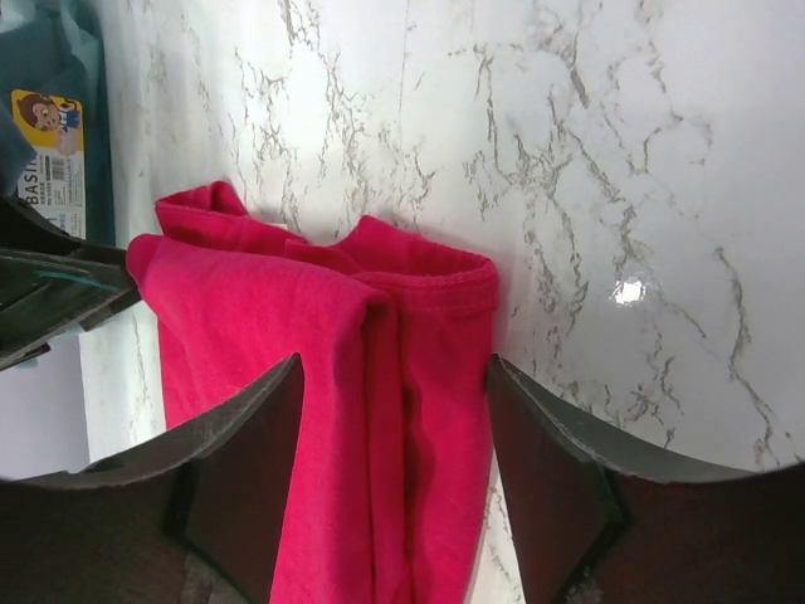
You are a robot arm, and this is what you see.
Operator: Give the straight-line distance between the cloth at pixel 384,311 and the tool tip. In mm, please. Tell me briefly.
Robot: The fingertips are 20mm from the cloth at pixel 384,311.
